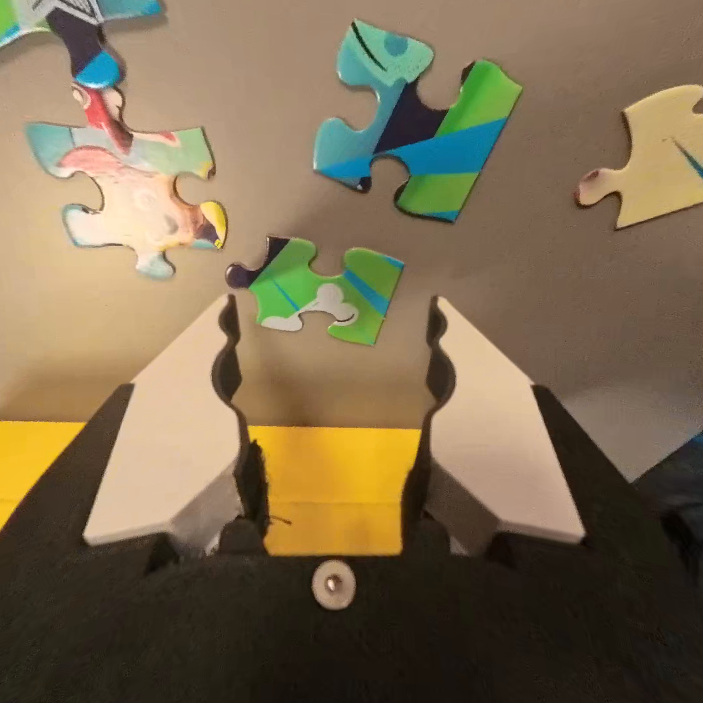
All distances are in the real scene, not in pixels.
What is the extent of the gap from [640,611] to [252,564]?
0.179 feet

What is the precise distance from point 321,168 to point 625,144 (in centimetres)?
10.9

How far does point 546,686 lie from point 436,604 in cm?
1.3

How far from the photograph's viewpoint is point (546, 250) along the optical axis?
0.156 metres

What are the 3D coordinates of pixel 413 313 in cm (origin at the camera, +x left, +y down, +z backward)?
(-2.9, -1.9, -17.2)

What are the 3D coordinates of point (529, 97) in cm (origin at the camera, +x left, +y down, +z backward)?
(-5.9, -8.5, -12.0)

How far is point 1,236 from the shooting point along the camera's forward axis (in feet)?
0.451

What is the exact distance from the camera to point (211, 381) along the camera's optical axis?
0.292 feet

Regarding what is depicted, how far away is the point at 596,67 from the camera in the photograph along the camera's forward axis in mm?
116

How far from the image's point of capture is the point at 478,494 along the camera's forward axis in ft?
0.224

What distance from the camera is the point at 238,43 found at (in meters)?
0.106

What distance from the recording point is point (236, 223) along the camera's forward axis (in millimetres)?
141

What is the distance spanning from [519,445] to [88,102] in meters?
0.160

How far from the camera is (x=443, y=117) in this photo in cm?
12.2

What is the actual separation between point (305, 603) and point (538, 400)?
67 mm

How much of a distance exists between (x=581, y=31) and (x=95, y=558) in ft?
0.584

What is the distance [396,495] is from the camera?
17.8 cm

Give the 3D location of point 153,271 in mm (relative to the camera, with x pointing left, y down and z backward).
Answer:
(84, -35, -150)
